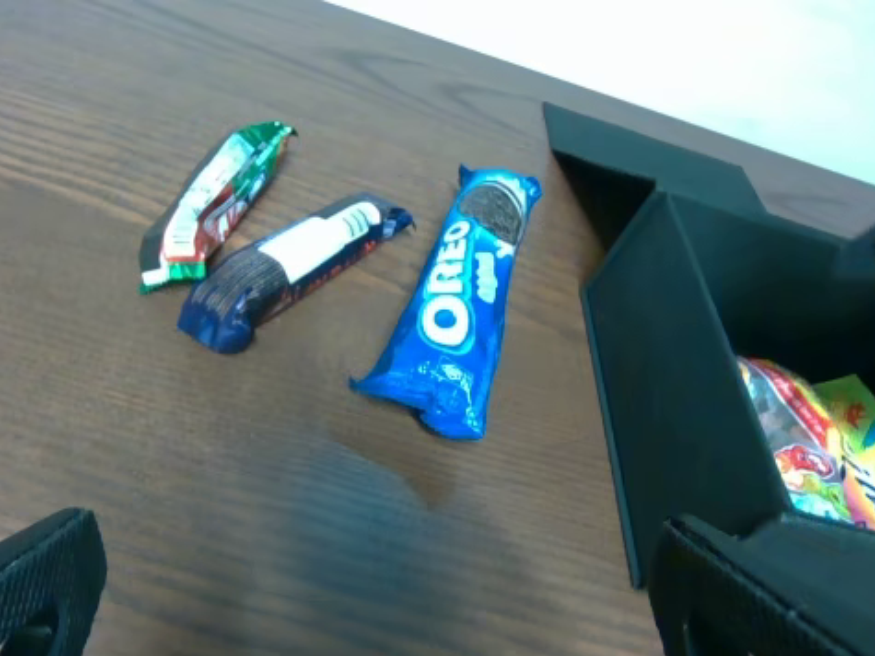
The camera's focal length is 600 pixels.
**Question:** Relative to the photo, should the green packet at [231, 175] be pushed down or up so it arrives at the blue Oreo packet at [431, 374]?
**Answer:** down

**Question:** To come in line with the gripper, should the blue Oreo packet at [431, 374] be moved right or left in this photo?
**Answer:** left

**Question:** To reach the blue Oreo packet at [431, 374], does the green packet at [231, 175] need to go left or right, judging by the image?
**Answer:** right

